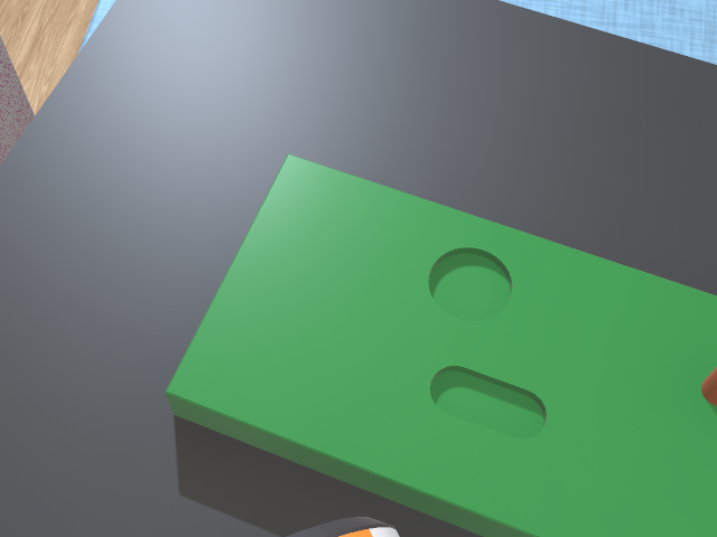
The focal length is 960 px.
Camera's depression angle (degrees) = 61°
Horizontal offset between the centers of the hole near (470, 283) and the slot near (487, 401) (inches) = 1.6 in
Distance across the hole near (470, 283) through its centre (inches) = 1.0 in
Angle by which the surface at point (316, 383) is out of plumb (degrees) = 90°
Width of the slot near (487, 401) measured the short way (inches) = 0.6 in
